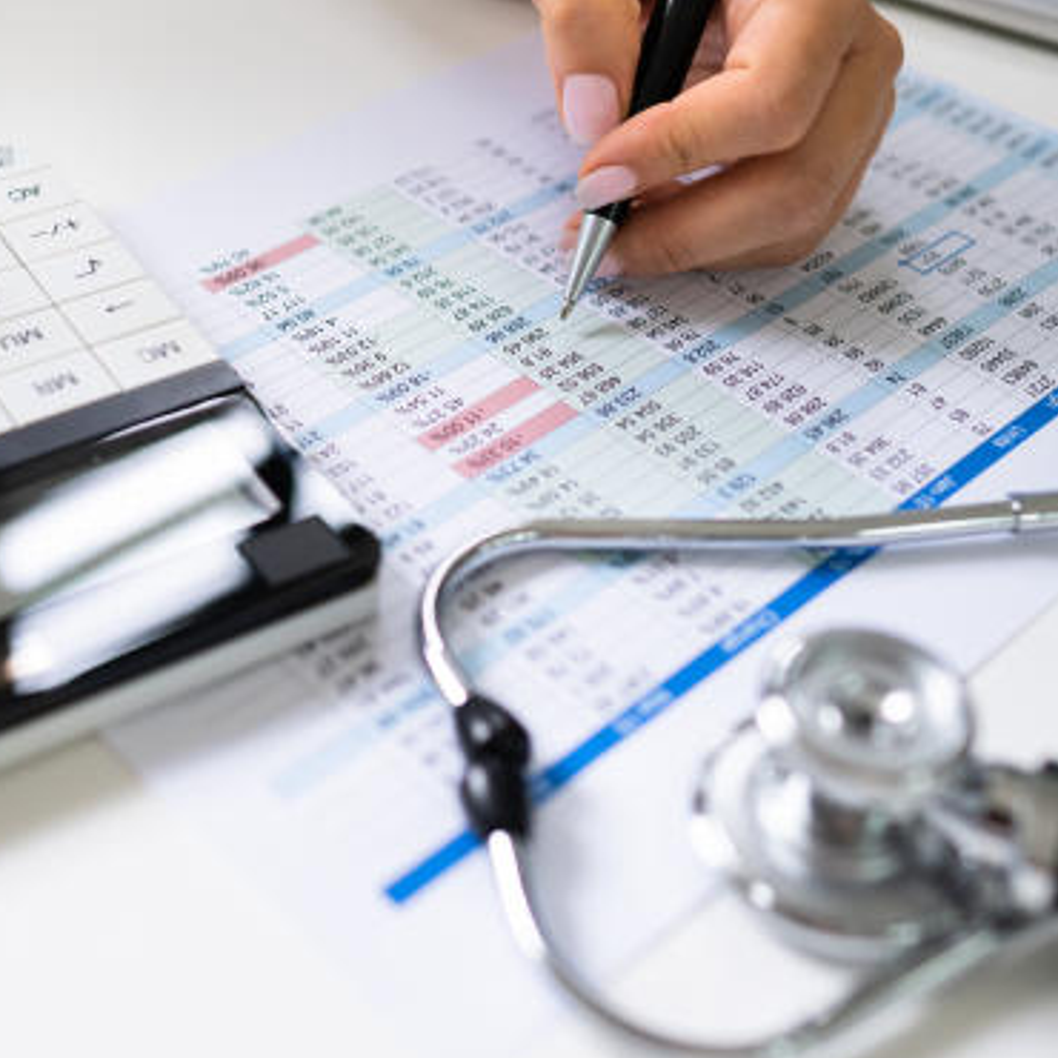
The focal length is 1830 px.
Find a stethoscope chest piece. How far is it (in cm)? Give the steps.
Position in the image: (844, 796)
Edges: (836, 956), (853, 627)
Size in the image = sqrt((853 - 836)**2 + (956 - 627)**2) = 329 px
True size ~ 4.8 cm
Depth = focal length * true size / size in the image = 1830 * 4.8 / 329 = 26.7 cm
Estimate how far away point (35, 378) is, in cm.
33.2
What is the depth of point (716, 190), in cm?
37.5
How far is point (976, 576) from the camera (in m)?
0.321
